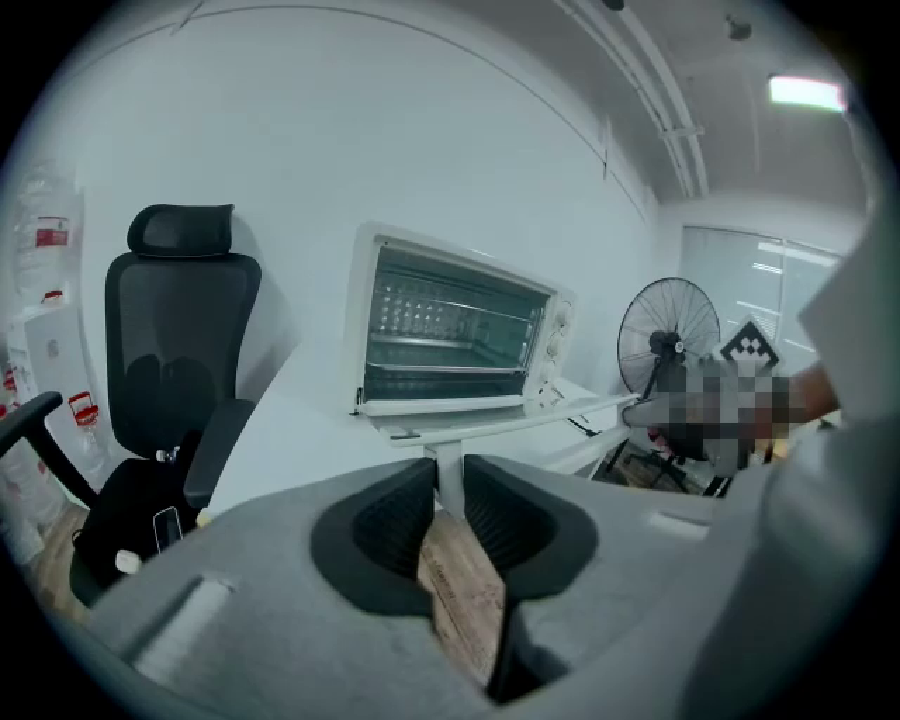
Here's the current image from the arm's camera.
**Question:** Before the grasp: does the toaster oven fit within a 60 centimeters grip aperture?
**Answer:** yep

